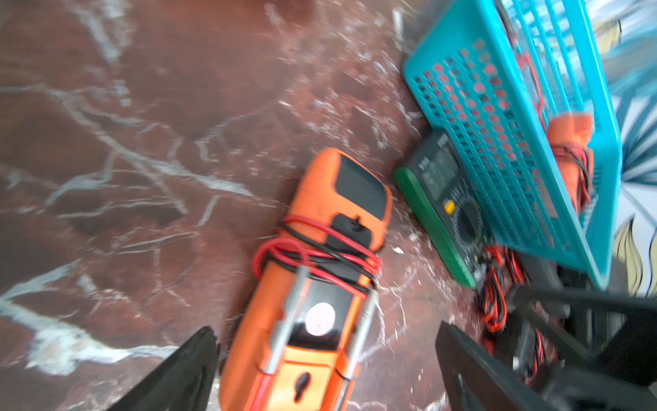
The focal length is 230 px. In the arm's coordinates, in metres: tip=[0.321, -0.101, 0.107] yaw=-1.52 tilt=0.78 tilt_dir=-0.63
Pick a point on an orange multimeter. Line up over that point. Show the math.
Orange multimeter: at (291, 367)
Where the gripper would land: (288, 306)
Offset right in the picture ≈ 0.006 m
Offset up in the picture ≈ -0.036 m
Picture right, in the arm's axes = (cos(yaw), sin(yaw)) = (cos(-1.52), sin(-1.52)) = (0.051, -0.999)
Picture up, in the arm's axes = (-sin(yaw), cos(yaw)) = (0.999, 0.051)
Move = offset right × picture right + offset up × picture up = 0.006 × (0.051, -0.999) + (-0.036) × (0.999, 0.051) = (-0.036, -0.008) m
Target = tip + move = (0.321, -0.101) + (-0.036, -0.008) = (0.285, -0.109) m
Length of the move = √((-0.036)² + (-0.008)²) = 0.037 m
Lined up before the move (within 0.02 m)? 0.037 ≥ 0.02, so no
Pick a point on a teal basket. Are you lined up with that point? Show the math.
Teal basket: at (462, 72)
Where the gripper would land: (288, 306)
Offset right in the picture ≈ 0.153 m
Offset up in the picture ≈ 0.172 m
Picture right, in the arm's axes = (cos(yaw), sin(yaw)) = (cos(-1.52), sin(-1.52)) = (0.051, -0.999)
Picture up, in the arm's axes = (-sin(yaw), cos(yaw)) = (0.999, 0.051)
Move = offset right × picture right + offset up × picture up = 0.153 × (0.051, -0.999) + 0.172 × (0.999, 0.051) = (0.180, -0.144) m
Target = tip + move = (0.321, -0.101) + (0.180, -0.144) = (0.501, -0.245) m
Length of the move = √(0.180² + (-0.144)²) = 0.231 m
Lined up (within 0.02 m)? 0.231 ≥ 0.02, so no
